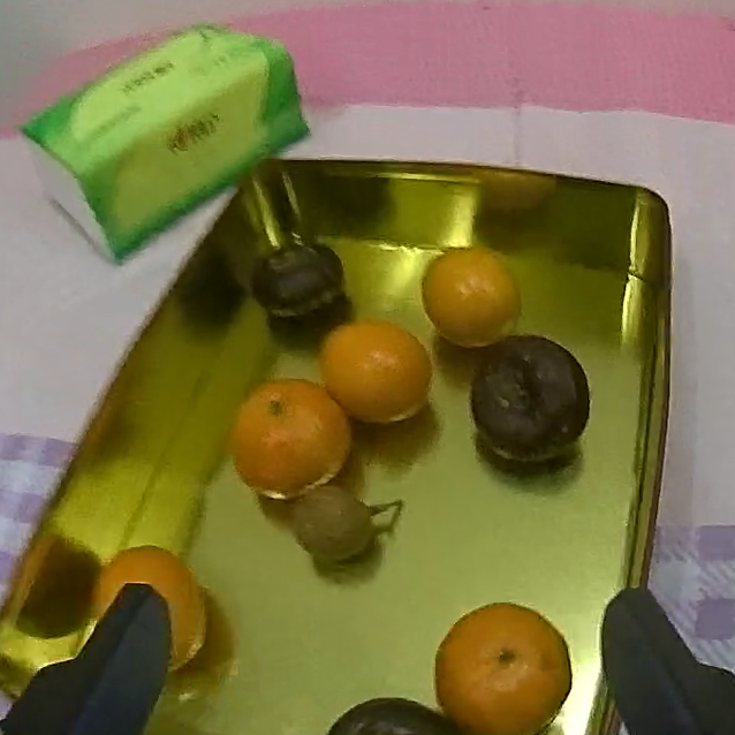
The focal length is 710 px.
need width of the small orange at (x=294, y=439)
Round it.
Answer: 4 centimeters
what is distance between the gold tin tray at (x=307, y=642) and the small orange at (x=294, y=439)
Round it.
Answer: 7 centimeters
